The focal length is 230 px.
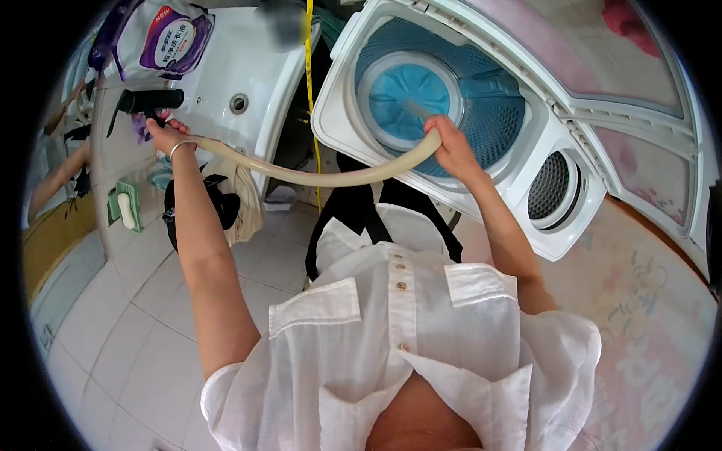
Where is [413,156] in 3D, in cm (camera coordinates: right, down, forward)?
(6.5, -13.3, 36.0)

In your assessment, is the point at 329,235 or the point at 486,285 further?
the point at 329,235

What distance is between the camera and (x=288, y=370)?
0.580 feet

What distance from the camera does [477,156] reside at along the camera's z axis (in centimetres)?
61.7

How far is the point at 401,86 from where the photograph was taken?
752 millimetres

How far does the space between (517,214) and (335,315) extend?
1.657 ft

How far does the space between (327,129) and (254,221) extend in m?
0.259

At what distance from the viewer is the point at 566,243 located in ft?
1.753

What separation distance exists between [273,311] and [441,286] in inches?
7.71

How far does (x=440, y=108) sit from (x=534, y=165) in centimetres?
54.0

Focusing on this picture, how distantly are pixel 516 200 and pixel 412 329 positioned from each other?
1.456 ft

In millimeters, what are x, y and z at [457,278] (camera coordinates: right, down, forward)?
(84, 41, 222)

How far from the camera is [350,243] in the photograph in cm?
40.0

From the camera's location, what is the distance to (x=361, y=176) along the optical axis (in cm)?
37.4

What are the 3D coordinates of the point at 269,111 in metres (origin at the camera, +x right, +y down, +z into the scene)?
(-0.219, -0.264, 0.394)

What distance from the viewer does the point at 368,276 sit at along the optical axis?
0.839 feet

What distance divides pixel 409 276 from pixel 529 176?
407 mm

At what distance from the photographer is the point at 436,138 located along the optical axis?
1.183ft

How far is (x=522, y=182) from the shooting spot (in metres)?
0.438
